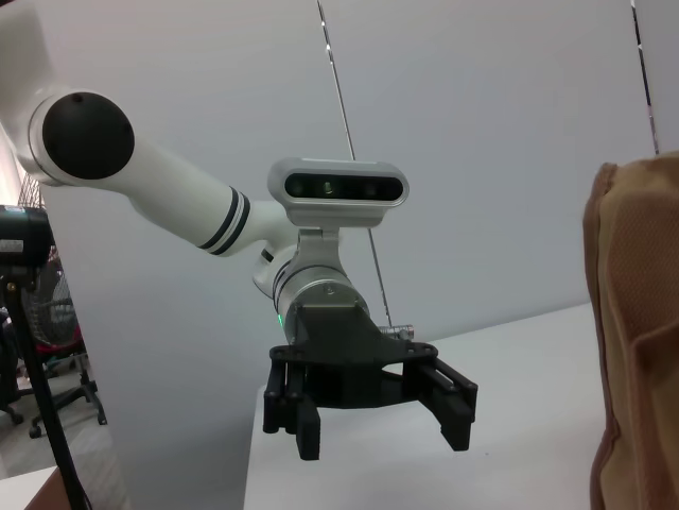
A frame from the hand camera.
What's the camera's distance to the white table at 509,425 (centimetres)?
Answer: 56.1
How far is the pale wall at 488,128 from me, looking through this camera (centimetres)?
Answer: 86.9
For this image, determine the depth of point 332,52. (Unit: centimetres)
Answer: 84.0
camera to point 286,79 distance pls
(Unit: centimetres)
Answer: 83.5
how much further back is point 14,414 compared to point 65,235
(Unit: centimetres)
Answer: 255.7
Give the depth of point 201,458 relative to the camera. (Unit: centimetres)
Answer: 85.8
